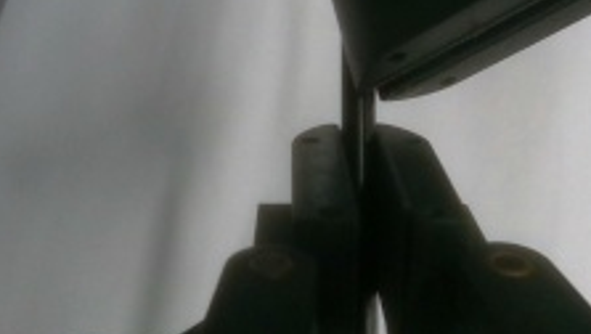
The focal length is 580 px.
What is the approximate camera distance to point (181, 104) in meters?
0.127

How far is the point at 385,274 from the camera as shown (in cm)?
8.7

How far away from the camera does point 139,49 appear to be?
121mm

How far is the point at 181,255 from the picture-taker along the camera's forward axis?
127 mm

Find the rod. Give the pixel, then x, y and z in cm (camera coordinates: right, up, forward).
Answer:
(359, 112), at (1.2, 1.0, 10.4)

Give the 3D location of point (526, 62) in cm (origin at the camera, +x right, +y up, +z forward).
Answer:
(8.9, 4.0, 21.8)

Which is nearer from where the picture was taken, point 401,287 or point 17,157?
point 401,287

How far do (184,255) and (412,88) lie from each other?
0.205 ft

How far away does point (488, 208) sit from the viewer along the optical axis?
0.201 m

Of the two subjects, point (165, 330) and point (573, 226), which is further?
point (573, 226)

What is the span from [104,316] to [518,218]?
153 millimetres

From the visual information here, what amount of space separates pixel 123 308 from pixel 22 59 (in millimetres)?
53

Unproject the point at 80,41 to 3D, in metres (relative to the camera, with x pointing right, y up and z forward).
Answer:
(-0.043, 0.025, 0.114)

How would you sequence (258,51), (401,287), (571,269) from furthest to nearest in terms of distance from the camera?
1. (571,269)
2. (258,51)
3. (401,287)

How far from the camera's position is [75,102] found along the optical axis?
0.113m

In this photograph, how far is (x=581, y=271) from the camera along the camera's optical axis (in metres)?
0.241

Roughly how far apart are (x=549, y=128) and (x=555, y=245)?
4.6cm

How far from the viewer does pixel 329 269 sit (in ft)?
0.258
